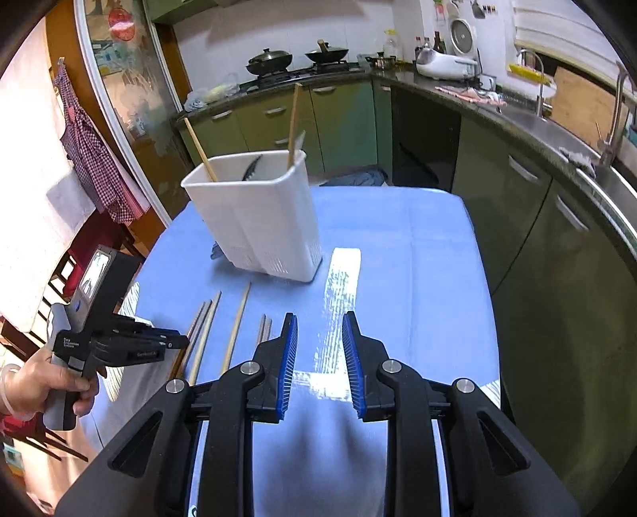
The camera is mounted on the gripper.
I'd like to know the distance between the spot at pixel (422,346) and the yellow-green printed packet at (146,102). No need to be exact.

not visible

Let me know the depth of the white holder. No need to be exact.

approximately 10 inches

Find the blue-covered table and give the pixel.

(430,254)

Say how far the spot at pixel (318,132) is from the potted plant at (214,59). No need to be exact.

not in view

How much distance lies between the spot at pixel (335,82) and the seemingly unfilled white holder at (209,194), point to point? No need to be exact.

not in this picture

